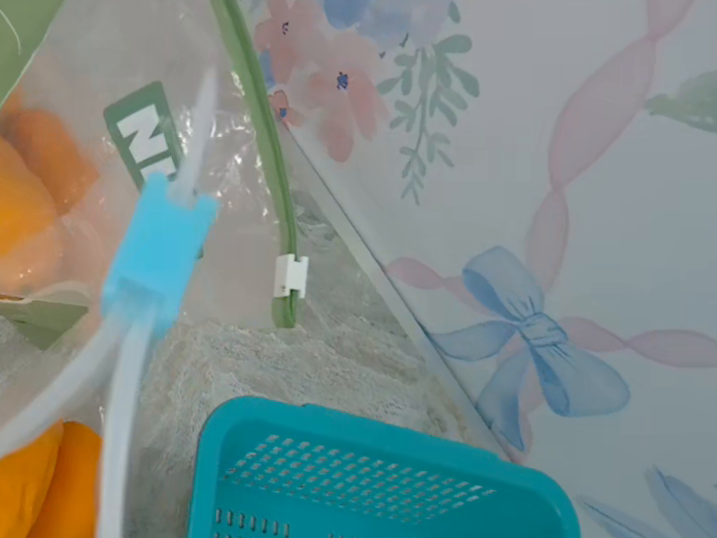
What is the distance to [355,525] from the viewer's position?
48.4 cm

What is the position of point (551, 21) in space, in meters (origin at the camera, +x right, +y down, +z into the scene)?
(0.106, -0.137, 0.462)

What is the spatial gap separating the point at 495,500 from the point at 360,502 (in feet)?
0.290

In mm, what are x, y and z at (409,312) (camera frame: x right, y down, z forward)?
(39, 39, 612)

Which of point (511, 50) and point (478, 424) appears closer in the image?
point (511, 50)

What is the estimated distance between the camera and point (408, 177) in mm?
563

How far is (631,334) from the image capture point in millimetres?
519

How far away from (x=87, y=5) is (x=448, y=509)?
398 millimetres

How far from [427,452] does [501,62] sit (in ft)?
0.817

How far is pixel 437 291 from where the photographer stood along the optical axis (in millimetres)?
597

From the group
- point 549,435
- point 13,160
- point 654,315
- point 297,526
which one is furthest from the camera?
point 549,435

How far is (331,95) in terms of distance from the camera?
0.569 m

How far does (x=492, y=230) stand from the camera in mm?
544

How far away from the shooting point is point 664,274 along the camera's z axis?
492 mm

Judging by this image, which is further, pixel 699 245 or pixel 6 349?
pixel 699 245

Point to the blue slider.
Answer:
(157, 247)

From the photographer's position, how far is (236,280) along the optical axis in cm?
24.8

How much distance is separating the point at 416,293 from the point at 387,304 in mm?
37
